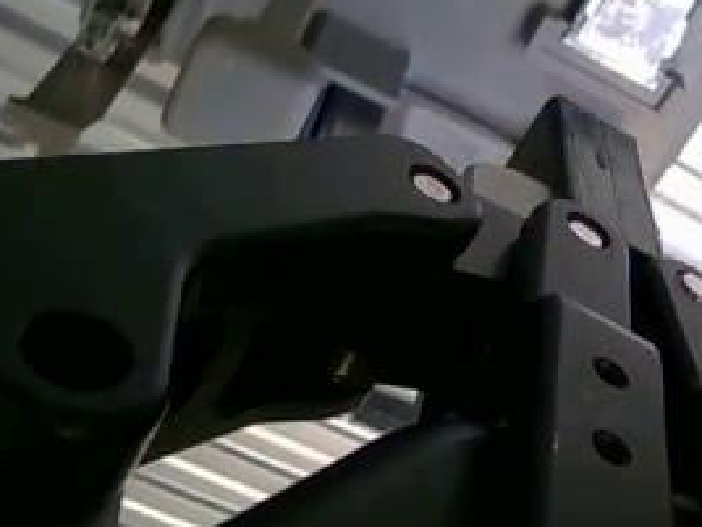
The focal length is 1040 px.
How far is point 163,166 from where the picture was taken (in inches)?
3.71

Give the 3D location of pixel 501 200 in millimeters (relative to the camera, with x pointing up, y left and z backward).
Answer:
(8, -19, -130)

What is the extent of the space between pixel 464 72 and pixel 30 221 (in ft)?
0.989

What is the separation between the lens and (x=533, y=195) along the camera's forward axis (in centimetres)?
13.5

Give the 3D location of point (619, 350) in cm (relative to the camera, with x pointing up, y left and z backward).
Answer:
(-0.8, -2.5, -9.4)

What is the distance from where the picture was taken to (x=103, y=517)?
3.02 inches

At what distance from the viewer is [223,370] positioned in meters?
0.099

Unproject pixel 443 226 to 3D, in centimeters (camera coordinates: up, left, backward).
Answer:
(0.4, -1.0, -11.1)

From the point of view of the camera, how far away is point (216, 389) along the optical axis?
0.098 meters

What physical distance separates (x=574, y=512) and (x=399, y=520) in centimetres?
1.3

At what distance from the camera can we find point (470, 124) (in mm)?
372

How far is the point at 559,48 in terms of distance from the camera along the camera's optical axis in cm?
34.9

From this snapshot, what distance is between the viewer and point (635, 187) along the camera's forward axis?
0.143 m

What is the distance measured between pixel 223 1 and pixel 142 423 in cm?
31.7

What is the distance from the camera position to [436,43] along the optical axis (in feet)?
1.197

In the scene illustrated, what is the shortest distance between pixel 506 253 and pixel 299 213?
1.22 inches
